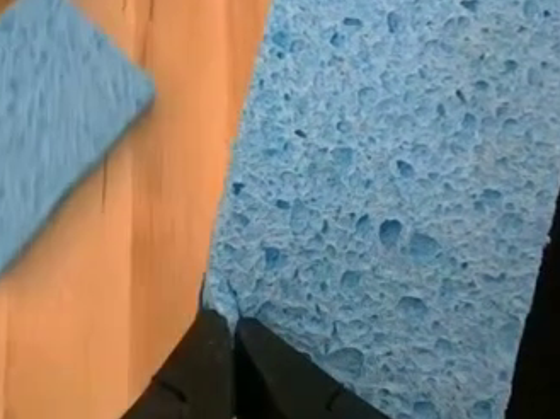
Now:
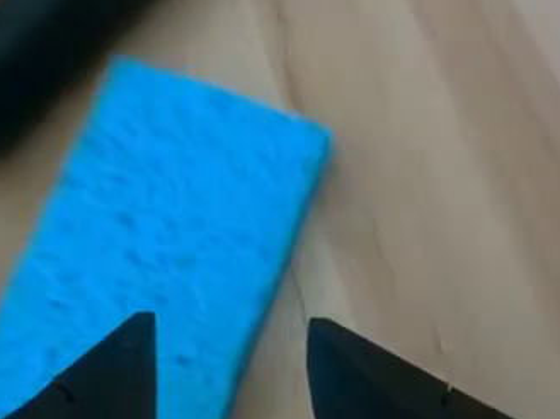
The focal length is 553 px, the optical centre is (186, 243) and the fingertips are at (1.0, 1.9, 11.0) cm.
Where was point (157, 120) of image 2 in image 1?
[55, 30]
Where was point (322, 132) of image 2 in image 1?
[152, 87]
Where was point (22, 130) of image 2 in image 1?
out of view
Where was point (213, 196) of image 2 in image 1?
[75, 94]
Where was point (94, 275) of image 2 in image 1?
out of view
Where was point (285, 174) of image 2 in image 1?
[123, 101]
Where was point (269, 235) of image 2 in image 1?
[102, 133]
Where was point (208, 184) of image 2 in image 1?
[75, 86]
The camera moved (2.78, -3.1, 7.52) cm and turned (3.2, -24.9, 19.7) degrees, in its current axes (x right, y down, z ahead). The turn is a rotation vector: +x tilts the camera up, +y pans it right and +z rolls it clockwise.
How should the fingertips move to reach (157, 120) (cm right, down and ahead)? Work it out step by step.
Same point in image 1: (55, 30)
Lens distortion: small
Without the rotation = (55, 30) rotated by (-3.2, 24.9, -19.7) degrees = (238, 84)
Disparity in x = 238 - 157 = 81 px
Pixels from centre = 238 - 186 = 52 px
Depth = (focal length * move right - pixels from centre * move ahead) / disparity = (553 * 2.78 - 52 * 7.52) / 81 = (1537.34 - 391.04) / 81 = 1146.3 / 81 = 14.2 cm
Right of the camera = (x - centre x) * depth / focal length = (157 - 186) * 14.2 / 553 = -0.7 cm
Down from the camera = (y - centre y) * depth / focal length = (120 - 243) * 14.2 / 553 = -3.2 cm
Offset = (right, down, depth) - fingertips = (-0.7, -3.2, 14.2) - (1.0, 1.9, 11.0) = (-1.7, -5.1, 3.2) cm
If I closed now, would that point be between the fingertips? no
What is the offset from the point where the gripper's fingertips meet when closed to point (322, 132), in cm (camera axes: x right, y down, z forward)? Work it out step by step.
Same point in image 1: (152, 87)
Lens distortion: small
Without the rotation = (152, 87) rotated by (-3.2, 24.9, -19.7) degrees = (347, 92)
Disparity in y = 92 - 132 = -40 px
Pixels from centre = 92 - 243 = -151 px
Depth = (focal length * move down - pixels from centre * move ahead) / disparity = (553 * (-3.1) - (-151) * 7.52) / (-40) = (-1714.3 - (-1135.52)) / (-40) = -578.78 / (-40) = 14.5 cm
Right of the camera = (x - centre x) * depth / focal length = (322 - 186) * 14.5 / 553 = 3.6 cm
Down from the camera = (y - centre y) * depth / focal length = (132 - 243) * 14.5 / 553 = -2.9 cm
Offset = (right, down, depth) - fingertips = (3.6, -2.9, 14.5) - (1.0, 1.9, 11.0) = (2.6, -4.8, 3.5) cm
If I closed now, would that point be between the fingertips? no
